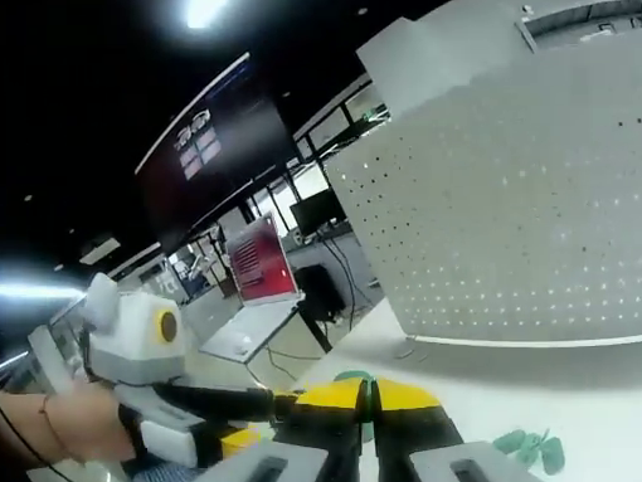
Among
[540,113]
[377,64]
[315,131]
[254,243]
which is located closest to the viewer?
[540,113]

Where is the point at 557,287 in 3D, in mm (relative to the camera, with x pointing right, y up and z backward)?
(285, -55, -227)

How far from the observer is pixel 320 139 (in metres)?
4.623

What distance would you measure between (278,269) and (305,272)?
2.080 m

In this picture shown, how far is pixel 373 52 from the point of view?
2425mm

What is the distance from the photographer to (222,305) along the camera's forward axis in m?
4.321

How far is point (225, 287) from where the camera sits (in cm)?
451.3

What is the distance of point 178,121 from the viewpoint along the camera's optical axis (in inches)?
26.30

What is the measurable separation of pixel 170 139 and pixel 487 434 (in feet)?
3.247

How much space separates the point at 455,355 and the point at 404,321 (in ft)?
0.405

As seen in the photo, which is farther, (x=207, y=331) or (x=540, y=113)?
(x=207, y=331)

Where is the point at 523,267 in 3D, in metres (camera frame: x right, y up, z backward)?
(0.246, -0.031, -0.258)

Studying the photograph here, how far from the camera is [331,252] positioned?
2.595m

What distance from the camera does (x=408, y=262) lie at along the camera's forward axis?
15.77 inches

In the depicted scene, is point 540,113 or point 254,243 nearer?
point 540,113

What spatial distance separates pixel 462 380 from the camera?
0.314 metres

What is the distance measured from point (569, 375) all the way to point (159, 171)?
42.63 inches

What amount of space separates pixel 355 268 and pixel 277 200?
3.911 meters

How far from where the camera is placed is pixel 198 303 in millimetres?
4107

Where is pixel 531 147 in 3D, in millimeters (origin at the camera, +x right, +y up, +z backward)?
(210, 101, -198)

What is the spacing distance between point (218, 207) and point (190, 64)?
2.002 meters

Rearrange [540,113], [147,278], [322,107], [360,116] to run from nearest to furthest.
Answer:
[540,113]
[360,116]
[322,107]
[147,278]

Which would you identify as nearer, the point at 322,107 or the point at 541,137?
the point at 541,137
